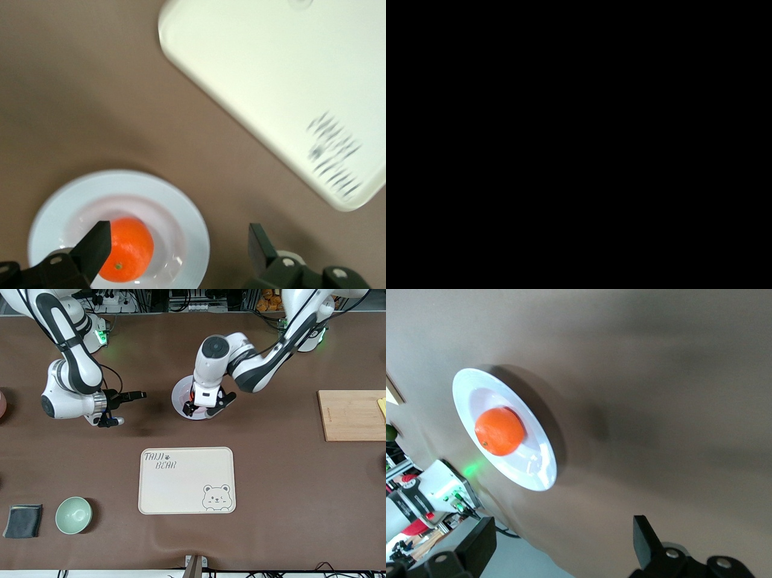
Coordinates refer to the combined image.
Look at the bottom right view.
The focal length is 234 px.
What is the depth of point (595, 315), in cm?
20.5
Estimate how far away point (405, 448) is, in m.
1.195
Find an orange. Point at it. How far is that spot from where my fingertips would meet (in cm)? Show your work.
Where the fingertips would meet: at (564, 519), depth ≈ 16.4 cm
Orange: at (499, 430), depth ≈ 33.2 cm
Forward = object depth − fingertip depth = 33.2 − 16.4 = 16.8 cm
Right of the fingertips ≈ -10.4 cm
Down from the fingertips ≈ -6.5 cm
Distance = √(forward² + right² + down²) = √(16.8² + (-10.4)² + (-6.5)²) = 20.8 cm
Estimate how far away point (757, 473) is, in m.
0.196
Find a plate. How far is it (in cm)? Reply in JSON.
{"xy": [539, 470], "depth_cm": 37.4}
